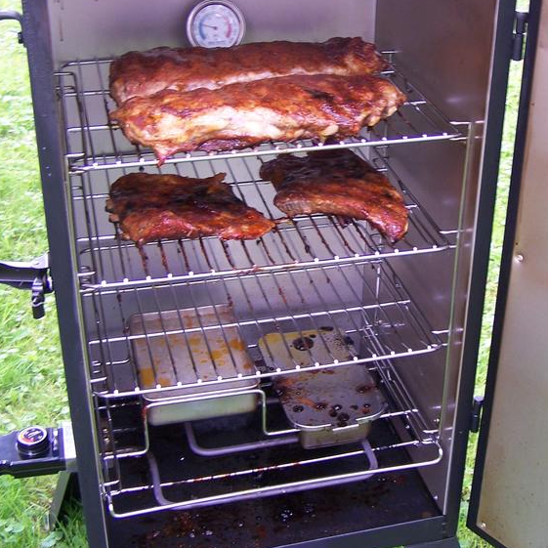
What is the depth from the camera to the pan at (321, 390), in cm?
118.4
